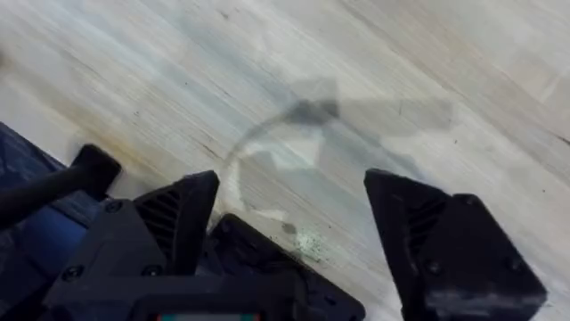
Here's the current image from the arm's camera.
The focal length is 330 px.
Q: Along the viewing direction, how far away is the point at x=379, y=295?
A: 37.9 centimetres
Q: What depth does the camera see the point at x=290, y=173 at?
A: 35.6 centimetres
Q: Compute the depth of the point at x=525, y=256 in camera coordinates.
A: 36.1 centimetres
Q: Work out how far the point at x=289, y=46 is from the camera's viewpoint.
A: 33.0 centimetres
Q: Would you say the point at x=431, y=140 sits under 70 centimetres away from the camera? True or false?
A: true
